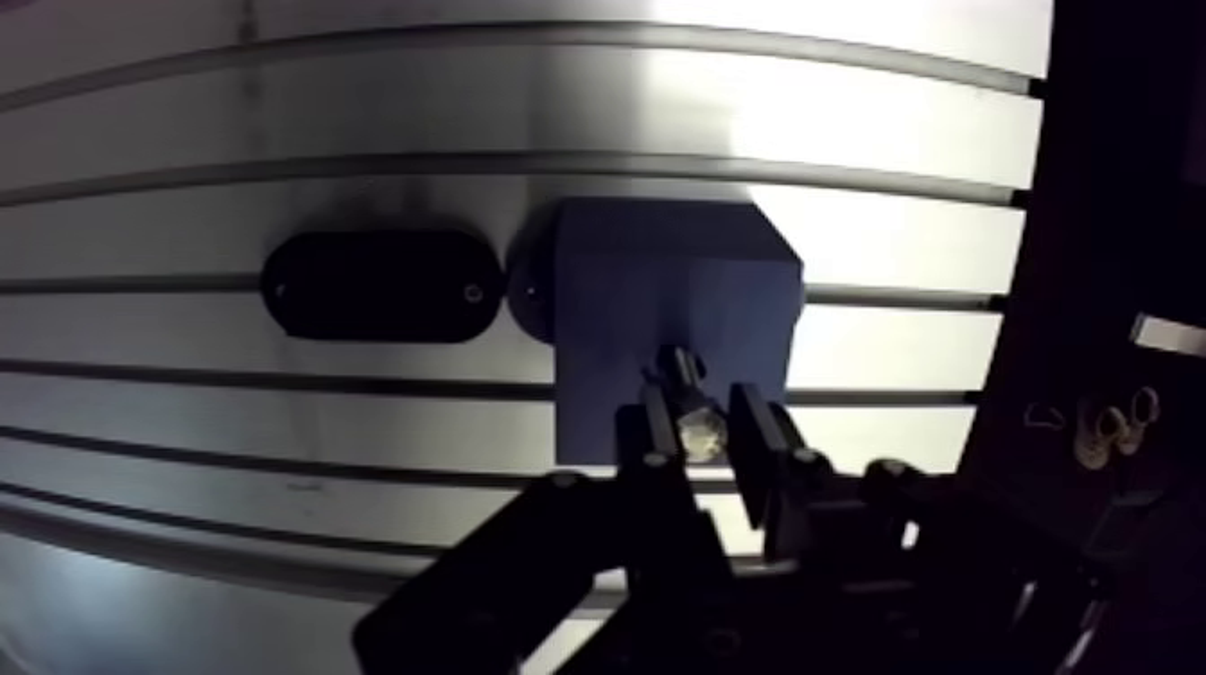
camera-to-blue block distance ... 21 centimetres.
the black fixture - width ... 4 centimetres.
